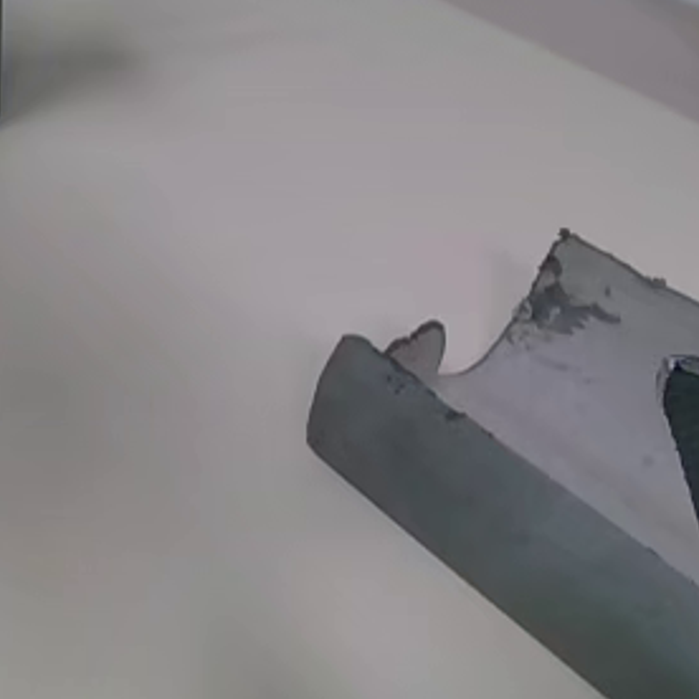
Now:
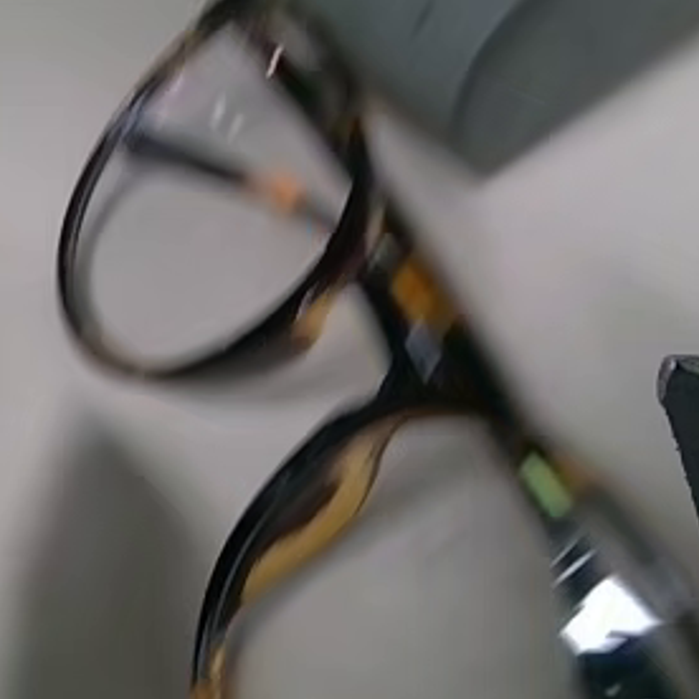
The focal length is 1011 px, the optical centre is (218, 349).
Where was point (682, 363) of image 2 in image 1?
on the gripper
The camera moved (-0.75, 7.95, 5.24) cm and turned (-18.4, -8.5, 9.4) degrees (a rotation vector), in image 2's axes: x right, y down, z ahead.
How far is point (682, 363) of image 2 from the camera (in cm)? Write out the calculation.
Same point in image 1: it moves with the camera, so can't triangulate
Depth ≈ 9.5 cm
